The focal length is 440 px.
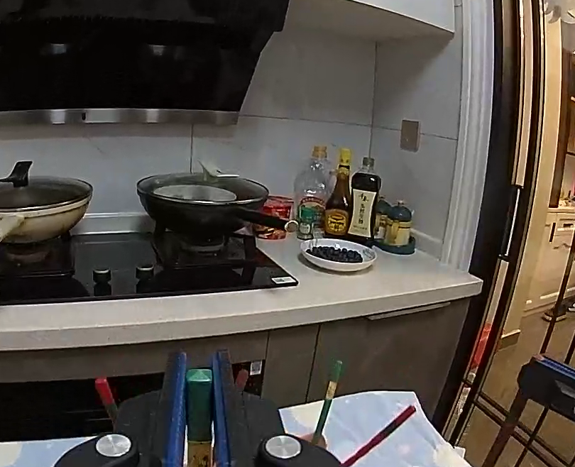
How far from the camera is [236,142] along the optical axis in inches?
52.06

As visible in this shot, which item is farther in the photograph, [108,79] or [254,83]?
[254,83]

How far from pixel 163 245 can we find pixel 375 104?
914mm

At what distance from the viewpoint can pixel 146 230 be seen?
1.23 meters

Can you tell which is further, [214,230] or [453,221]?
[453,221]

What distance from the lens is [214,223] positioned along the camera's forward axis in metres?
0.97

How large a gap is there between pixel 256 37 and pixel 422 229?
2.442 feet

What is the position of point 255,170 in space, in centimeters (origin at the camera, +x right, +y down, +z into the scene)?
(-10.0, -19.9, 137.5)

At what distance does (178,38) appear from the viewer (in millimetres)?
980

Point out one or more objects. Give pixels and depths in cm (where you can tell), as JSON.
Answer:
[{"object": "stove", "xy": [120, 272], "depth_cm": 90.7}, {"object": "dark red chopstick", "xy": [493, 460]}]

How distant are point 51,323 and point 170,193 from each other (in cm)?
42.6

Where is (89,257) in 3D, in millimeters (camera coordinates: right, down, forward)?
(-473, 56, 975)

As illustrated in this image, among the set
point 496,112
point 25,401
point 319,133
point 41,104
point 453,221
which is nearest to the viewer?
point 25,401

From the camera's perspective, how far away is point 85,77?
3.182 feet

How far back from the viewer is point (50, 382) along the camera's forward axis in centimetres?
68.7

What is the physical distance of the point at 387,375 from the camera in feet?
3.52

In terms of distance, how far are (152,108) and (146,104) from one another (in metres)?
0.02

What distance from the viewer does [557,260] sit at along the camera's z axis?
288.7 cm
